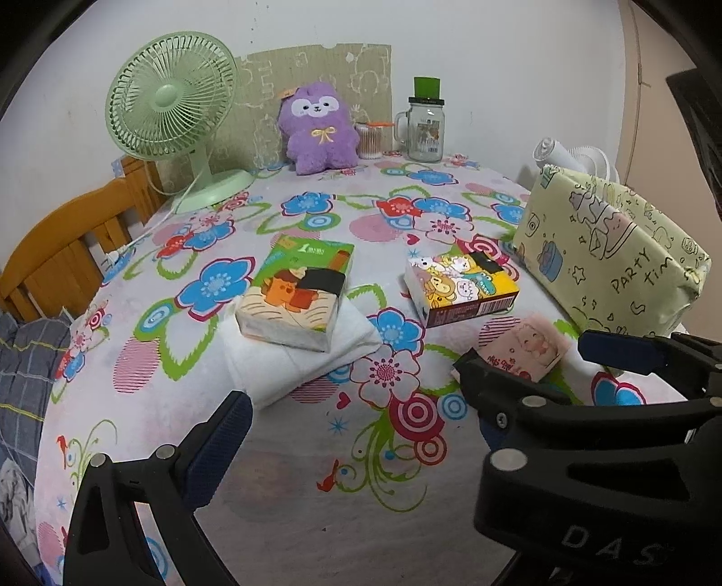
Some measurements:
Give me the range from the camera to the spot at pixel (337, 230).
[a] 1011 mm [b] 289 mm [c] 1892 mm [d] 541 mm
b

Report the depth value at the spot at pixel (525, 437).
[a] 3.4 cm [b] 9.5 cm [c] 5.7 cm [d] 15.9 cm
c

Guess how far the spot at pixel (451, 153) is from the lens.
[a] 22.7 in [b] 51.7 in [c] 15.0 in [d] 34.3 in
a

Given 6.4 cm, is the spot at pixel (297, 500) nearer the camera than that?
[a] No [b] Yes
a

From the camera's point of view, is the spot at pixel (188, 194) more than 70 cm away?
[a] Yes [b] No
b

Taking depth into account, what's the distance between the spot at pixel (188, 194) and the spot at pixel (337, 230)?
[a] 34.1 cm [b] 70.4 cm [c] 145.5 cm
a

